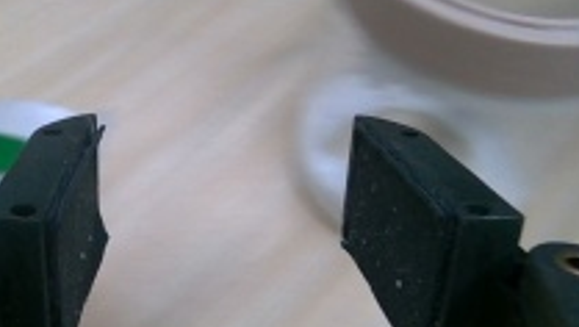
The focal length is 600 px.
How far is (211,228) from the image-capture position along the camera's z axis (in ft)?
0.67

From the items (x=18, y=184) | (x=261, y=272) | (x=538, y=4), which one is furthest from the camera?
(x=538, y=4)

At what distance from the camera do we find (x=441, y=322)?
0.08m

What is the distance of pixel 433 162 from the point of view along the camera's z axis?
9.4 centimetres

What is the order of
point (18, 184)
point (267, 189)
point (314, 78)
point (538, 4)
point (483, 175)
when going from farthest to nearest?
point (538, 4), point (314, 78), point (483, 175), point (267, 189), point (18, 184)

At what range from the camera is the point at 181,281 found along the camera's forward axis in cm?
18.9

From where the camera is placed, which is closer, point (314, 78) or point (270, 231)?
point (270, 231)

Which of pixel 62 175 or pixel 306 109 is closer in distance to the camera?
pixel 62 175

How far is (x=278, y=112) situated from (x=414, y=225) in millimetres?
160

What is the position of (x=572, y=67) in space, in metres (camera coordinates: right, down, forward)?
(0.061, -0.021, 0.145)

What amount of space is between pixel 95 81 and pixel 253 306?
11.6 cm

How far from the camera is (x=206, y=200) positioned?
0.688 ft

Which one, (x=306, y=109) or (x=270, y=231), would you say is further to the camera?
(x=306, y=109)

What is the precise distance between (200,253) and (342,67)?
0.11 m

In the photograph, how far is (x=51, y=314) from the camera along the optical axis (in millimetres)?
73

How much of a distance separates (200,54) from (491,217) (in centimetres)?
19.8

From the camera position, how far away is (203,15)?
10.84 inches

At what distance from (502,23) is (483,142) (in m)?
0.11

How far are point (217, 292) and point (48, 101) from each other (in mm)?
105

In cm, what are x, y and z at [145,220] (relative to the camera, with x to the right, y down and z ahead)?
(-4.9, 1.9, 20.1)

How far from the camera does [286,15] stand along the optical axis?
283mm

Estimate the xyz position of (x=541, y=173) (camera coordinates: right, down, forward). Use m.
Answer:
(0.092, 0.004, 0.243)

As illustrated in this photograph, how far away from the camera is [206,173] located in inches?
8.56
